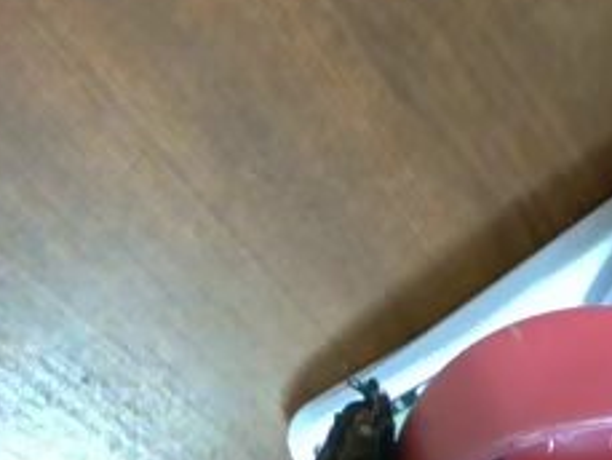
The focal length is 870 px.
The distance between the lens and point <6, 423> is 27 cm.
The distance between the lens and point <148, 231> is 25 cm.
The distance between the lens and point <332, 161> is 26 cm.
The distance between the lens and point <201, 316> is 27 cm.
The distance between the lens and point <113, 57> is 22 cm.
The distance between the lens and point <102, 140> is 23 cm.
